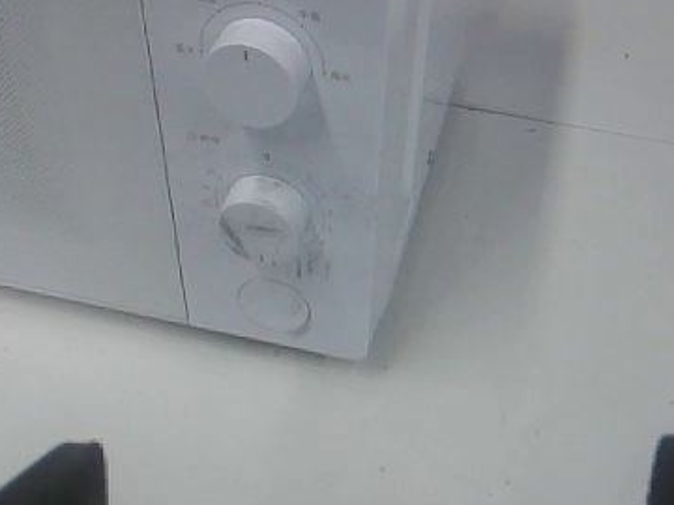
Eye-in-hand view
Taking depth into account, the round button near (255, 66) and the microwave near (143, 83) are 6 cm apart.
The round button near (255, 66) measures 4 cm across.
